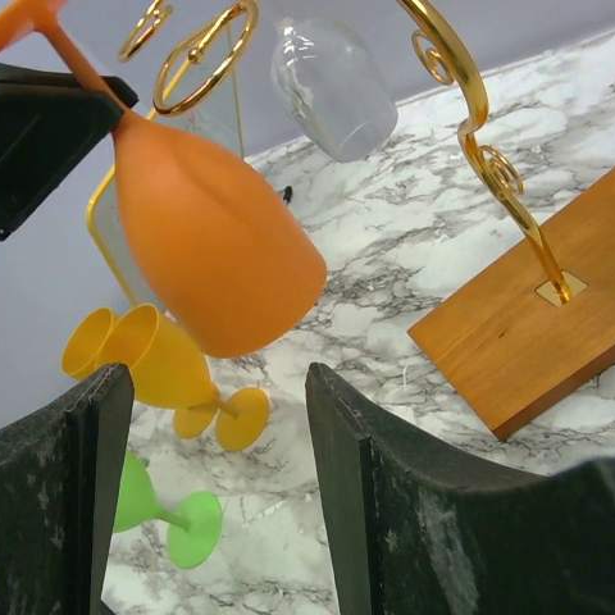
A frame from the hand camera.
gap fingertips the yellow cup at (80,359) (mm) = 414
